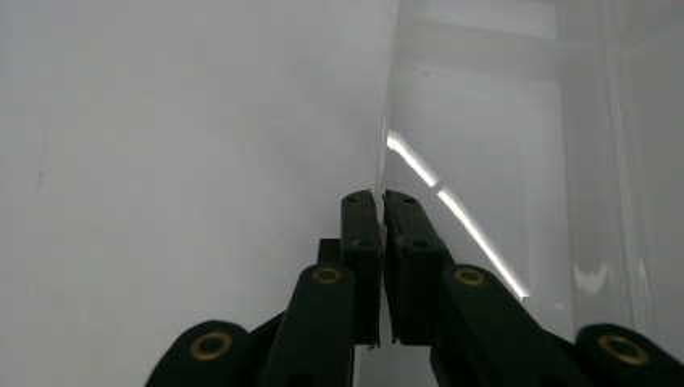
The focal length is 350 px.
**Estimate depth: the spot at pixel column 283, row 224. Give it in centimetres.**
About 12.1 centimetres.

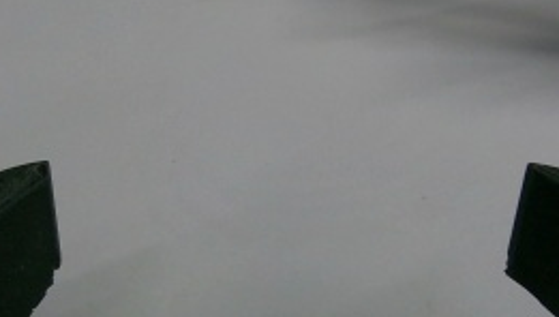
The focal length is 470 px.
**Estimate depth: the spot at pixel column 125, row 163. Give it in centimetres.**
About 19.6 centimetres.

